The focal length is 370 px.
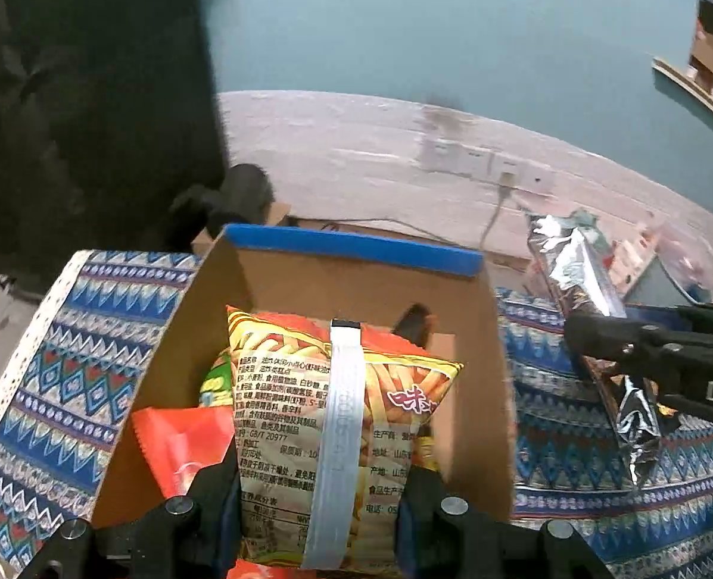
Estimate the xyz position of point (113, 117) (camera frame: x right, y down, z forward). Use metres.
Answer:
(-0.395, -0.314, 0.473)

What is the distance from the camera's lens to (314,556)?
0.076 m

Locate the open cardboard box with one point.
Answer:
(489,393)

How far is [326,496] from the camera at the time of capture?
7.9 centimetres

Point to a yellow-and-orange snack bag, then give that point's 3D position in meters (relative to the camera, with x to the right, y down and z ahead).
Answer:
(335, 417), at (-0.005, 0.032, 0.089)

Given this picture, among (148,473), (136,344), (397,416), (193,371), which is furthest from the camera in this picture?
(136,344)

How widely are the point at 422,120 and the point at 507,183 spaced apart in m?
0.264

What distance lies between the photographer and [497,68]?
652mm

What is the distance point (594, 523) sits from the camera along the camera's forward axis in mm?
242

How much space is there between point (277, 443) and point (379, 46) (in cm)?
82.1

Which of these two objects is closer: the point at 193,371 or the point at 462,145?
the point at 193,371

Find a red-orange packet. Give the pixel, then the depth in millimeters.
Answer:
(180, 447), 185 millimeters

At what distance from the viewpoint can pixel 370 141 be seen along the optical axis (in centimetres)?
84.4

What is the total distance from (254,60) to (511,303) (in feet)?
2.484

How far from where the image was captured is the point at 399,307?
35.0cm

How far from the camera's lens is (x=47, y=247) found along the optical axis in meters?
0.507

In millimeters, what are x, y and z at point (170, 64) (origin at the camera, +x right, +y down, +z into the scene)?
(-351, -474, 568)

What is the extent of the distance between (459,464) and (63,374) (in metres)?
0.418

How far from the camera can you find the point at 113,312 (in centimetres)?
37.0

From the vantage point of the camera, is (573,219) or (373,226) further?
(373,226)
